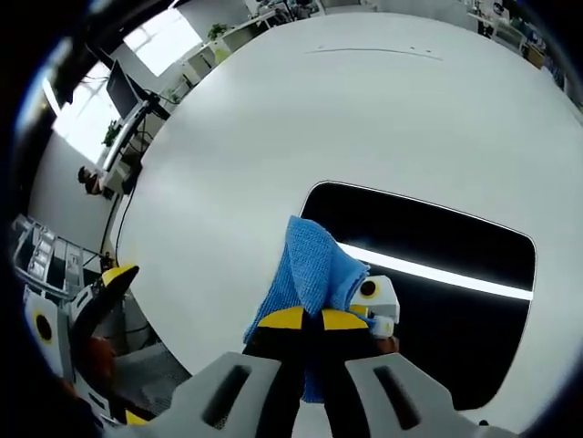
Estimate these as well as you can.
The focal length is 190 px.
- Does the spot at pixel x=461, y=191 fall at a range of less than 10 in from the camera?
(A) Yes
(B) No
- (A) Yes
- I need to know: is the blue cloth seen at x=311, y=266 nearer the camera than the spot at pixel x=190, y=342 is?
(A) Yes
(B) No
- (A) Yes
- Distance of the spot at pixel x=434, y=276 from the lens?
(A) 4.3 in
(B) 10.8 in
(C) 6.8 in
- (A) 4.3 in
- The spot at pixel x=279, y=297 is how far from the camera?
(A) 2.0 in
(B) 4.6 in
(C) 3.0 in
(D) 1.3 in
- (B) 4.6 in
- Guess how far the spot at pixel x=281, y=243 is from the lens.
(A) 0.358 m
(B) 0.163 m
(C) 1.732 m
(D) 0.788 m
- (B) 0.163 m
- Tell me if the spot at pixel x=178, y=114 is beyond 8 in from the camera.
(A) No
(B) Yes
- (B) Yes
